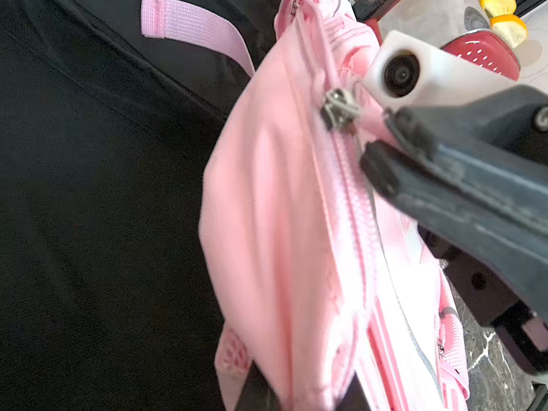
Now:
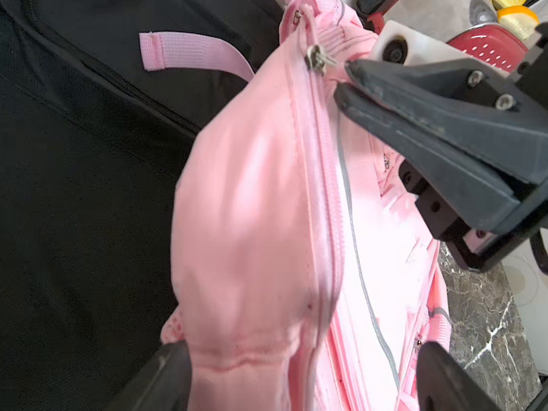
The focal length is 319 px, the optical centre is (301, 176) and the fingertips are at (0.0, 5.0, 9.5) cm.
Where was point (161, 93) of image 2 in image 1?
[164, 62]
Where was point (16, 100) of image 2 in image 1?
[9, 49]
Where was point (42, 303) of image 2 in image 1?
[43, 280]
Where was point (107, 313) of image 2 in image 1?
[111, 293]
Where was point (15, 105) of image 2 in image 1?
[9, 55]
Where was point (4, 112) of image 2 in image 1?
out of view
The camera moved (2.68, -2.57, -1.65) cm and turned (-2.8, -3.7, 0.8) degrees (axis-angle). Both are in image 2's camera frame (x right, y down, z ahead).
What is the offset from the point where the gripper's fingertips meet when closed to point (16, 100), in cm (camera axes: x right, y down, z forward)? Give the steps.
In image 1: (9, 49)
Lens distortion: small
Without the rotation = (9, 49) rotated by (2.8, 3.7, -0.8) degrees = (38, 42)
Disparity in y = 42 − 100 = -58 px
Pixels from centre = 42 − 176 = -134 px
Depth = (focal length × move down − pixels from centre × move ahead) ÷ disparity = (319 × (-2.57) − (-134) × (-1.65)) ÷ (-58) = (-819.83 − 221.1) ÷ (-58) = -1040.93 ÷ (-58) = 17.9 cm
Right of the camera ≈ -16.1 cm
Down from the camera ≈ -4.0 cm
From the fingertips = (right, down, depth) − fingertips = (-16.1, -4.0, 17.9) − (0.0, 5.0, 9.5) = (-16.1, -9.0, 8.4) cm
Between the fingers? no
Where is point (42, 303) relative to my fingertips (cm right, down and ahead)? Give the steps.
In image 1: (43, 280)
Lens distortion: small
Without the rotation = (43, 280) rotated by (2.8, 3.7, -0.8) degrees = (80, 262)
Disparity in y = 262 − 303 = -41 px
Pixels from centre = 262 − 176 = 86 px
Depth = (focal length × move down − pixels from centre × move ahead) ÷ disparity = (319 × (-2.57) − 86 × (-1.65)) ÷ (-41) = (-819.83 − (-141.9)) ÷ (-41) = -677.93 ÷ (-41) = 16.5 cm
Right of the camera ≈ -13.4 cm
Down from the camera ≈ 6.2 cm
From the fingertips = (right, down, depth) − fingertips = (-13.4, 6.2, 16.5) − (0.0, 5.0, 9.5) = (-13.4, 1.2, 7.0) cm
Between the fingers? no
